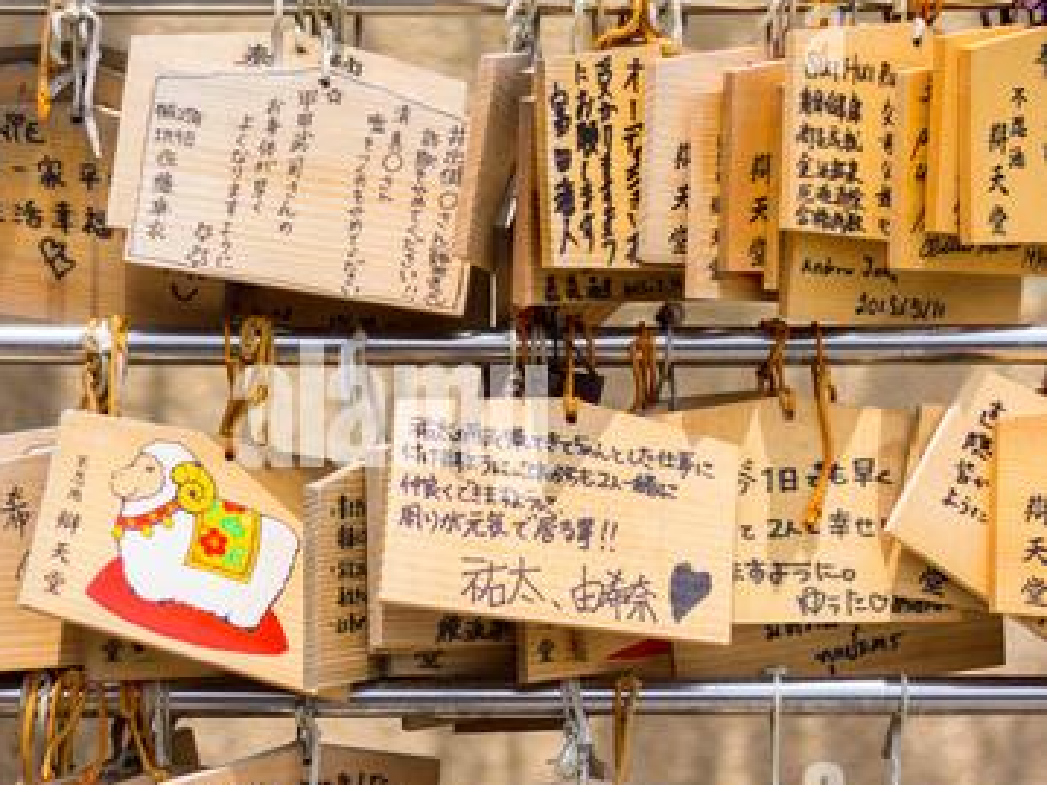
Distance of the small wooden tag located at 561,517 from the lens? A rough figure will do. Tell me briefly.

1.2 metres from the camera.

